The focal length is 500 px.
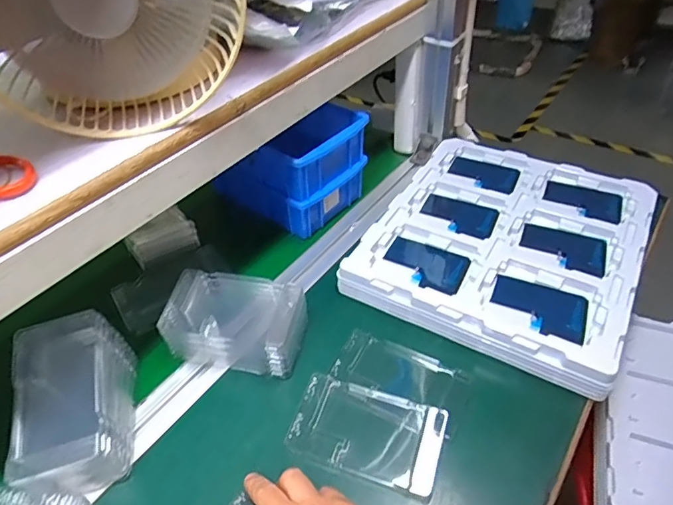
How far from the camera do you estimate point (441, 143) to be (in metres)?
0.72

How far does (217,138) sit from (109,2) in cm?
14.1

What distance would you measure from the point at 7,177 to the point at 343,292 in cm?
33.5

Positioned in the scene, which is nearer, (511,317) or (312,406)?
(312,406)

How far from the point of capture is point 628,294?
50.5 centimetres

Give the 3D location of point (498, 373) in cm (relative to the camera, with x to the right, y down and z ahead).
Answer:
(16.2, 12.2, 50.7)

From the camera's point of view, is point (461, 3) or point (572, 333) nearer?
point (572, 333)

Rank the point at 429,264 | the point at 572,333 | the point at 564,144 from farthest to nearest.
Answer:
the point at 564,144, the point at 429,264, the point at 572,333

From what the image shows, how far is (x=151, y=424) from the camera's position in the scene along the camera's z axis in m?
0.46

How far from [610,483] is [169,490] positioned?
50.7 cm

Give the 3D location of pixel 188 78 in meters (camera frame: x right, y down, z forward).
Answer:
(-0.122, -0.143, 0.408)

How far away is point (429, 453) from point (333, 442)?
81 millimetres

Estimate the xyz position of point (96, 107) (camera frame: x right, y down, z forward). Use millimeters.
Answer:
(-195, -118, 401)

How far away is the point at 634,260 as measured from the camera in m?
0.54

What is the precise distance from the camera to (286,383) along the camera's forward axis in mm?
487

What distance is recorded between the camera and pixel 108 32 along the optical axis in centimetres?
33.3

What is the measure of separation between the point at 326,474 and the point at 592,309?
1.002 feet

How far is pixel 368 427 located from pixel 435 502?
7.9 cm

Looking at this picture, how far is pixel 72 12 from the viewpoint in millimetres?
323

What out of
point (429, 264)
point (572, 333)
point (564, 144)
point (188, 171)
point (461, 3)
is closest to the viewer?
point (188, 171)

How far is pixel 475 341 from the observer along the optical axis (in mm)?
500

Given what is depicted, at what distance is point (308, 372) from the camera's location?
0.49 metres

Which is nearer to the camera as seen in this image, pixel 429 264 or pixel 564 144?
pixel 429 264
